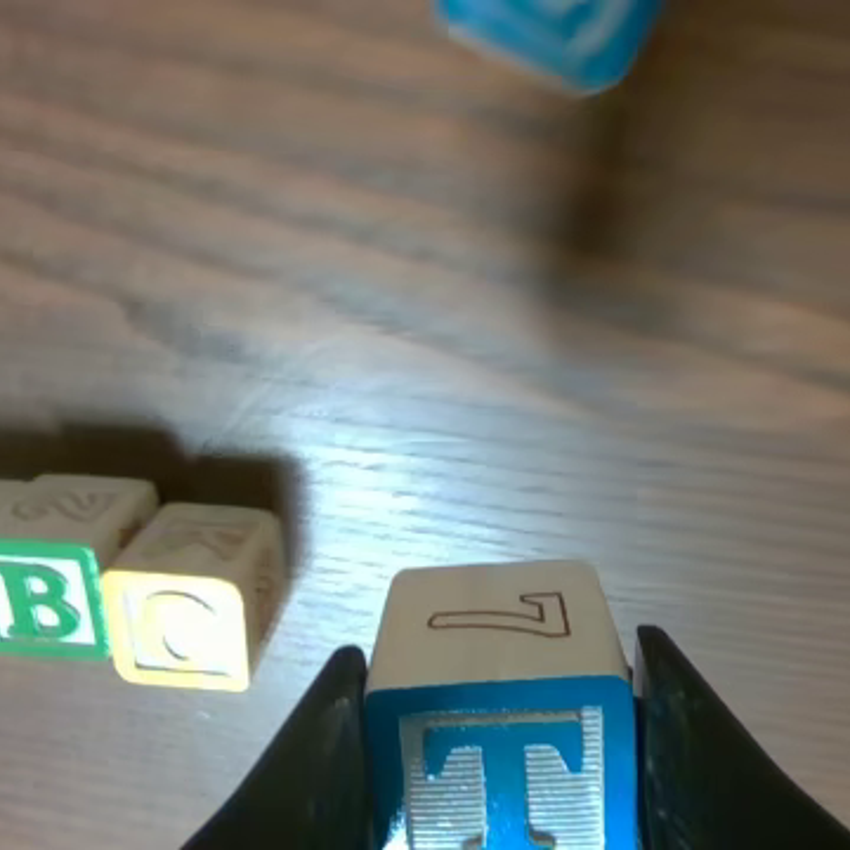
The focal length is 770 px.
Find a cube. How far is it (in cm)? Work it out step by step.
Pixel: (499, 688)
Opposite edges: (367, 705), (633, 705)
Apparent span = 633 - 367 = 266 px
Actual span ~ 2.9 cm
Depth = focal length * actual span / apparent span = 770 * 2.9 / 266 = 8.4 cm
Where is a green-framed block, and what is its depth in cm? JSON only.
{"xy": [31, 577], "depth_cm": 16.3}
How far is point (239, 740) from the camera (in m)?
0.218
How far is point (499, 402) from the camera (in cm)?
17.5
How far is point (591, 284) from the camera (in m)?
0.163
